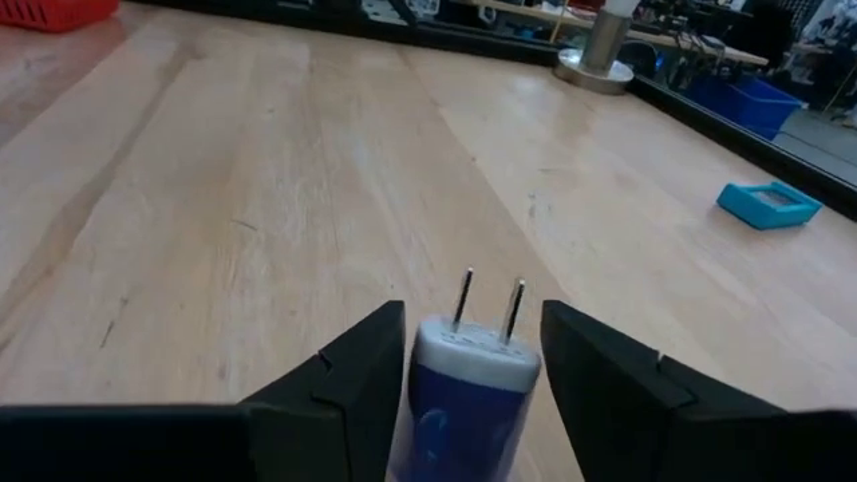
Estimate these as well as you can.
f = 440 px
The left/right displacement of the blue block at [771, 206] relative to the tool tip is 8.3 inches right.
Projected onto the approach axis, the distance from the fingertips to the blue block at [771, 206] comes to 6.8 inches.
